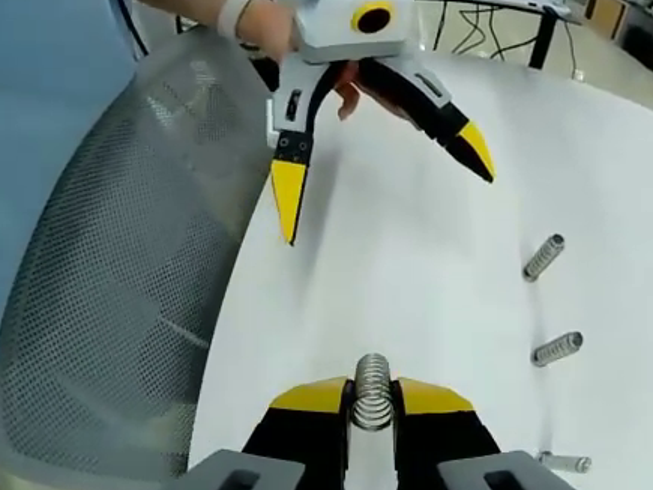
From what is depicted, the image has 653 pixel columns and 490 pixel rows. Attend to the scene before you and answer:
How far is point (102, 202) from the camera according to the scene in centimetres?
20.7

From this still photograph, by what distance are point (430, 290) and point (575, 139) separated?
32.7cm

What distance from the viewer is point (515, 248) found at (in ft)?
0.83

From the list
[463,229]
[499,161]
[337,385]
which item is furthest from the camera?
[499,161]

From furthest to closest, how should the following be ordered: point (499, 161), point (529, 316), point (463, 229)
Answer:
point (499, 161)
point (463, 229)
point (529, 316)

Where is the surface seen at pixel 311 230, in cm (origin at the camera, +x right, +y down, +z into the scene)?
(-1.4, -1.3, 29.1)

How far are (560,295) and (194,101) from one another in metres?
0.39

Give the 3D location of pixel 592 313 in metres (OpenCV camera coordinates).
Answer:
(0.236, 0.064, 0.207)

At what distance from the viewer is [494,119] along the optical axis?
0.35 meters

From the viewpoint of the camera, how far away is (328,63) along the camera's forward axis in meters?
0.20

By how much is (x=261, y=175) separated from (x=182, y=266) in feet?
0.47

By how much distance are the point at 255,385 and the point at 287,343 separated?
0.04 meters

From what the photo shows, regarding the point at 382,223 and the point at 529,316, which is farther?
the point at 382,223

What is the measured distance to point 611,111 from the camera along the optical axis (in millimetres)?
355

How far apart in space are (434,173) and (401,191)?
4.5 cm

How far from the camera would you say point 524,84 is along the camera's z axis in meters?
0.40

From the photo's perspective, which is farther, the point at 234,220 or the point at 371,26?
the point at 234,220

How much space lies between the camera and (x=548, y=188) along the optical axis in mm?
284

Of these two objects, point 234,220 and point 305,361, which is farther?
point 234,220

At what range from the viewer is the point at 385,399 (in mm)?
105

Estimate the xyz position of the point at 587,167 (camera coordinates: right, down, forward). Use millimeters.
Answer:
(328, -100, 294)

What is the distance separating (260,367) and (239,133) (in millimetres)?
239

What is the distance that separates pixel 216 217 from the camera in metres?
0.30
